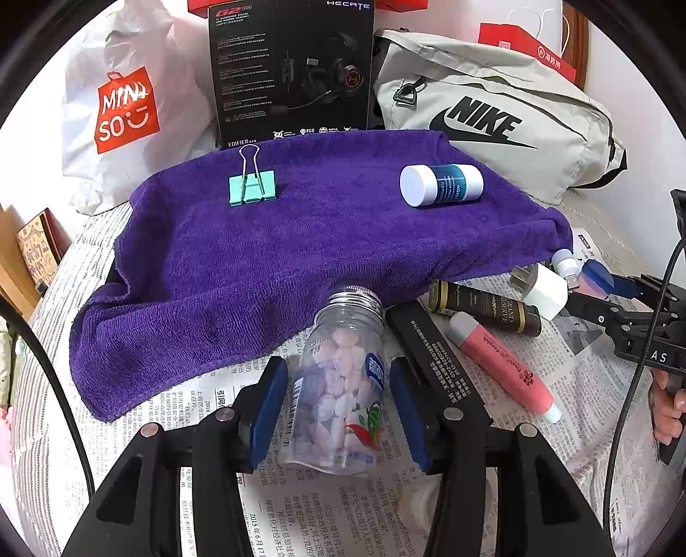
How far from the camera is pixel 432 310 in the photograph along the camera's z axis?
140 millimetres

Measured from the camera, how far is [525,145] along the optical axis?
222 mm

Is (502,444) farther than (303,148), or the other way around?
(303,148)

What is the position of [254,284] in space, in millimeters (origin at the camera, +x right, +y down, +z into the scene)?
(-36, -6, 108)

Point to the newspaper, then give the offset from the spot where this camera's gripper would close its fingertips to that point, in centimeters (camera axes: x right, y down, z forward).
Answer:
(326, 506), offset (-0.5, 5.0, -4.8)

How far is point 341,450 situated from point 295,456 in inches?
0.61

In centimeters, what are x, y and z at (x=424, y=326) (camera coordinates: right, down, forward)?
(4.3, 1.5, 12.7)

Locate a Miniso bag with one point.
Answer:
[124, 107]

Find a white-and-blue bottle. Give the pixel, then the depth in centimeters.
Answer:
(442,184), 18.5 centimeters

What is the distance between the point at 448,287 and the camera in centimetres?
14.2

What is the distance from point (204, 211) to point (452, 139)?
0.30 m

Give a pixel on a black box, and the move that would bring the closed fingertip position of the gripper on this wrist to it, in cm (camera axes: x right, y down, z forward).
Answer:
(437, 356), offset (4.7, -0.7, -1.4)

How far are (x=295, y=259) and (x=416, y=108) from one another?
0.940 feet

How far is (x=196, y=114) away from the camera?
9.11 inches

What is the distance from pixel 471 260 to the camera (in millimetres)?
143

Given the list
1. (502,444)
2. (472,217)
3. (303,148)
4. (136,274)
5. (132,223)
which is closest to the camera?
(502,444)

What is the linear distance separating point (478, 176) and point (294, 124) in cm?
24.5

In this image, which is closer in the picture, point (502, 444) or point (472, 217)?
point (502, 444)

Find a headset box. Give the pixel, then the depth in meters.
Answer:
[292,73], 0.236 meters

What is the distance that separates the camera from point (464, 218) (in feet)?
0.66

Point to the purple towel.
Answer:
(300, 266)

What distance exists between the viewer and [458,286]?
14.3 centimetres

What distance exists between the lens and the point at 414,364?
12.1cm
